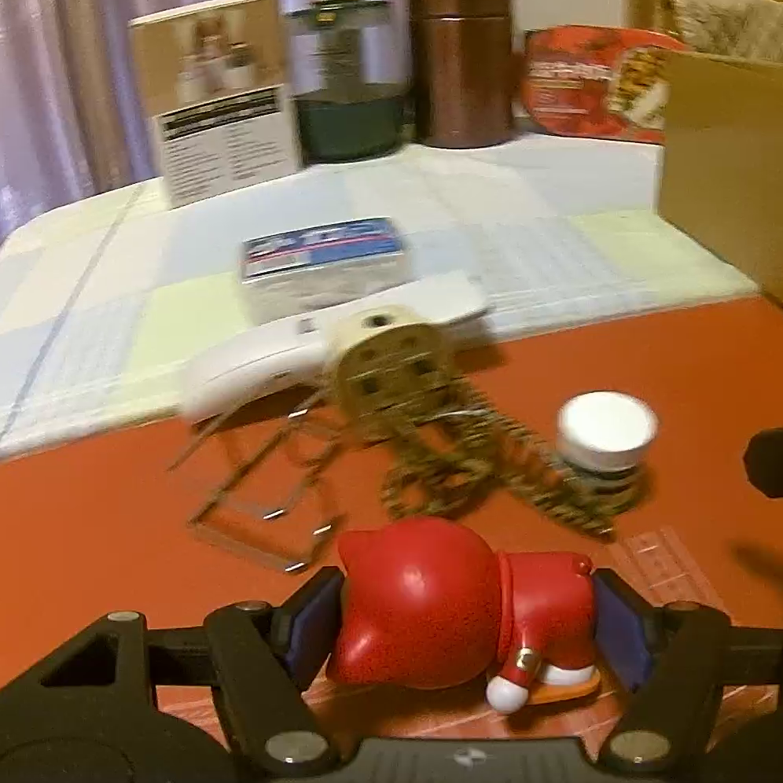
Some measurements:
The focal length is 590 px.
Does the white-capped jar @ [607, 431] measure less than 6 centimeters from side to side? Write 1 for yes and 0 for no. 1
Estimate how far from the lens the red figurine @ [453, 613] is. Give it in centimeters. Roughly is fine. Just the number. 13
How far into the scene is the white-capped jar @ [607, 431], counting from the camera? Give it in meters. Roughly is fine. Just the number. 0.19
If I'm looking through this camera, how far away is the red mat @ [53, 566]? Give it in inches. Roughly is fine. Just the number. 7
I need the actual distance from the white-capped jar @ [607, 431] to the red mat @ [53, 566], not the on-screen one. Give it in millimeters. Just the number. 215
